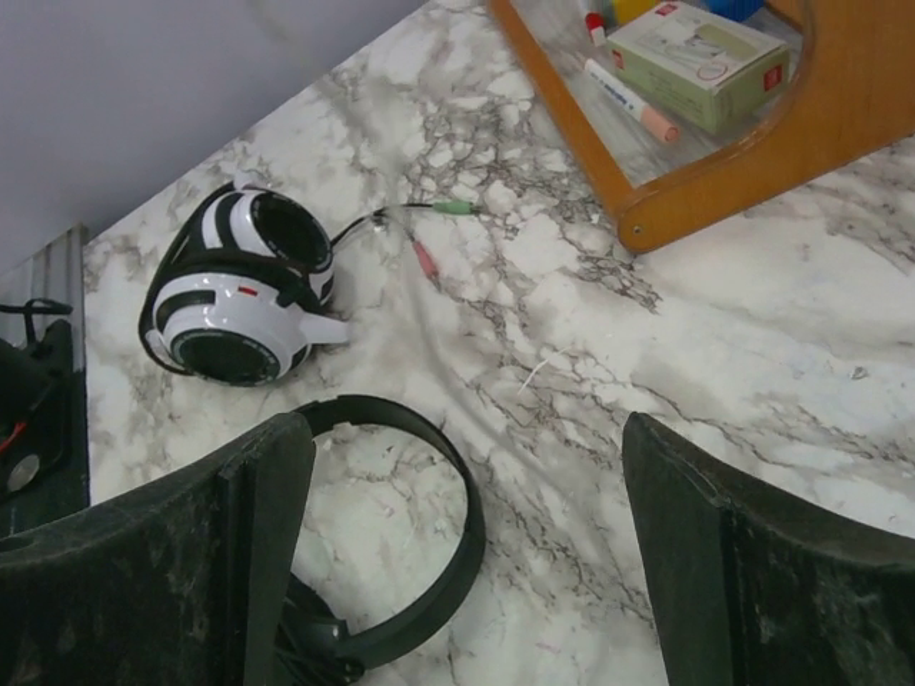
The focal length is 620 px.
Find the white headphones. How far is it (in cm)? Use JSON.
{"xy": [232, 322], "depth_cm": 36.3}
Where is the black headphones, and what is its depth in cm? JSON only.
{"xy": [325, 656], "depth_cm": 25.7}
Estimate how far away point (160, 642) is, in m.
0.081
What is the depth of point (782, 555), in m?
0.068
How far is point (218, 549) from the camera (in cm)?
9.8
